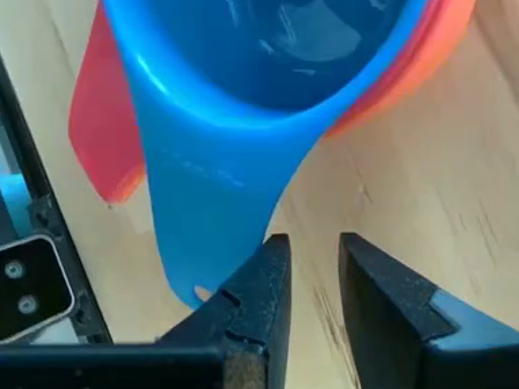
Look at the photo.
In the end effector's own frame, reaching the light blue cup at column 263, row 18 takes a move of 15 mm to the left, 54 mm up and 41 mm forward.
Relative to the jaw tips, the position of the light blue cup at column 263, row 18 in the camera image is higher.
